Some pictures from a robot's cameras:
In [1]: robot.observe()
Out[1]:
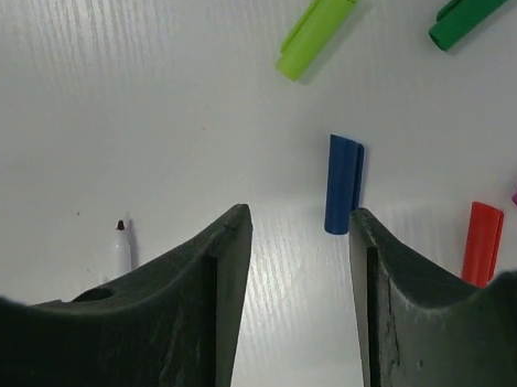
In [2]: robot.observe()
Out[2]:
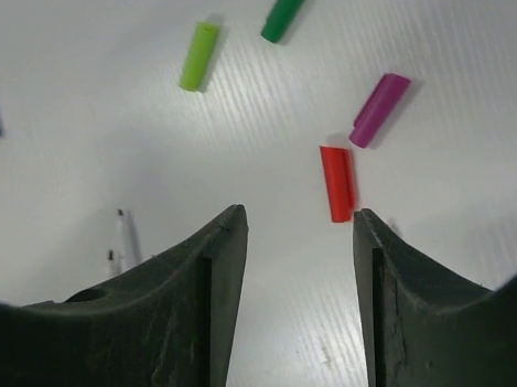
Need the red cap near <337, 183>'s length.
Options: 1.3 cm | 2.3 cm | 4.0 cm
4.0 cm

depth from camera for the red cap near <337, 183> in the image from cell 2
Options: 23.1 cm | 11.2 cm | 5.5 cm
23.1 cm

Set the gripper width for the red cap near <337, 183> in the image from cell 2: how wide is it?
1.5 cm.

